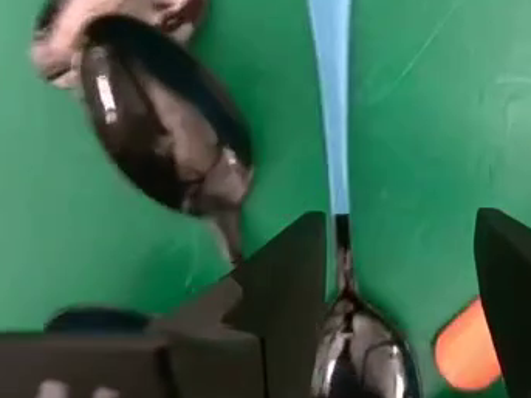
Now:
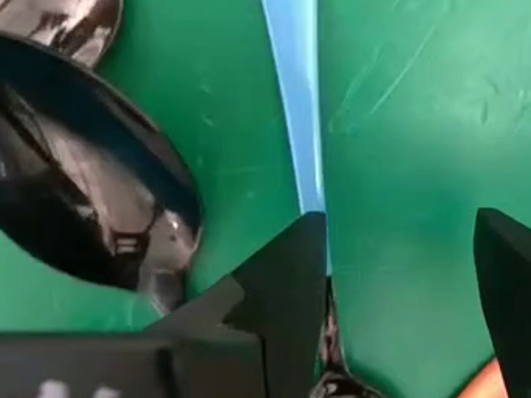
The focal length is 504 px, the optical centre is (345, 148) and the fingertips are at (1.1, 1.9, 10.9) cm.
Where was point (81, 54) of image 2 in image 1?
[178, 33]
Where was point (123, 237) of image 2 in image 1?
[194, 171]
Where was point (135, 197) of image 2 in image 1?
[205, 139]
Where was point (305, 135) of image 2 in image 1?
[335, 108]
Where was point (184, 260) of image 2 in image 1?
[238, 197]
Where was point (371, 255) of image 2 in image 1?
[384, 203]
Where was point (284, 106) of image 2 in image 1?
[322, 80]
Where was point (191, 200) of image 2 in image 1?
[246, 145]
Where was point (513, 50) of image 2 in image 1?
[505, 45]
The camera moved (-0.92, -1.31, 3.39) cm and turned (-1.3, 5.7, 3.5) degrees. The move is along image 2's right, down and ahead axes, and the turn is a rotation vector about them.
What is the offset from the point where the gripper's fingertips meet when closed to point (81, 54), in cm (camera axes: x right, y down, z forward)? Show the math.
Same point in image 1: (178, 33)
Lens distortion: small
Corrected for the turn = (178, 33) rotated by (1.3, -5.7, -3.5) degrees = (112, 29)
Shift in x = 112 − 81 = 31 px
Pixels from centre = 112 − 345 = -233 px
Depth = (focal length × move right − pixels from centre × move ahead) ÷ shift = (504 × (-0.92) − (-233) × 3.39) ÷ 31 = (-463.68 − (-789.87)) ÷ 31 = 326.19 ÷ 31 = 10.5 cm
Right of the camera = (x − centre x) × depth ÷ focal length = (81 − 345) × 10.5 ÷ 504 = -5.5 cm
Down from the camera = (y − centre y) × depth ÷ focal length = (54 − 148) × 10.5 ÷ 504 = -2.0 cm
From the fingertips = (right, down, depth) − fingertips = (-5.5, -2.0, 10.5) − (1.1, 1.9, 10.9) = (-6.6, -3.9, -0.4) cm
Between the fingers? no
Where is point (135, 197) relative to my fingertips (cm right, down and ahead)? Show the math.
Same point in image 1: (205, 139)
Lens distortion: small
Corrected for the turn = (205, 139) rotated by (1.3, -5.7, -3.5) degrees = (149, 137)
Shift in y = 137 − 197 = -60 px
Pixels from centre = 137 − 148 = -11 px
Depth = (focal length × move down − pixels from centre × move ahead) ÷ shift = (504 × (-1.31) − (-11) × 3.39) ÷ (-60) = (-660.24 − (-37.29)) ÷ (-60) = -622.95 ÷ (-60) = 10.4 cm
Right of the camera = (x − centre x) × depth ÷ focal length = (135 − 345) × 10.4 ÷ 504 = -4.3 cm
Down from the camera = (y − centre y) × depth ÷ focal length = (197 − 148) × 10.4 ÷ 504 = 1.0 cm
From the fingertips = (right, down, depth) − fingertips = (-4.3, 1.0, 10.4) − (1.1, 1.9, 10.9) = (-5.4, -0.9, -0.5) cm
Between the fingers? no
